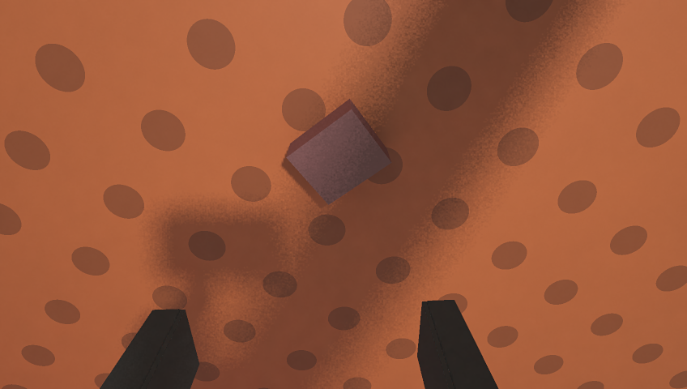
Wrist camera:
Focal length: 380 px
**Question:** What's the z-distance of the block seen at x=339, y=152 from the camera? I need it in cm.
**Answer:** 20.1 cm.

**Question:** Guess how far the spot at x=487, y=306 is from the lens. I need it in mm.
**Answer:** 284 mm.

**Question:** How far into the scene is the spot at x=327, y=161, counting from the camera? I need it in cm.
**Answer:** 20.3 cm.

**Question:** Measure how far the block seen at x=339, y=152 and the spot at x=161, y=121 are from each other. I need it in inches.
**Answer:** 4.0 in.

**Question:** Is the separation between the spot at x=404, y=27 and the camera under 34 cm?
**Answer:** Yes.

